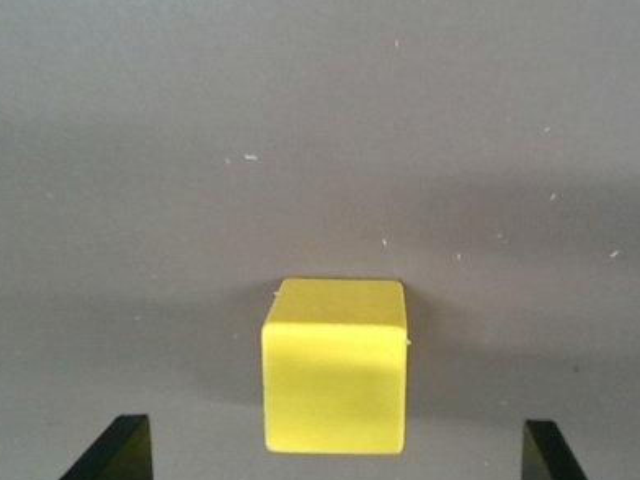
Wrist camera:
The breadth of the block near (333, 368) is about 50 millimetres.
